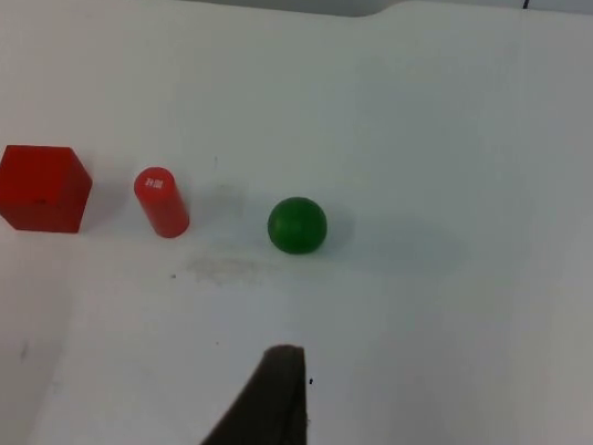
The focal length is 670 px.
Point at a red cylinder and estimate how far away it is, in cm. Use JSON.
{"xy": [160, 202], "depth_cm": 48.0}
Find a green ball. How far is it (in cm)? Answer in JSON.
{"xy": [297, 226], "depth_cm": 49.2}
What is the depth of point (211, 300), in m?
0.501
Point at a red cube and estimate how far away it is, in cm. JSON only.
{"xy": [40, 188], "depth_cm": 49.1}
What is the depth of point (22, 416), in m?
0.460
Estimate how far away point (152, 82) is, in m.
0.607
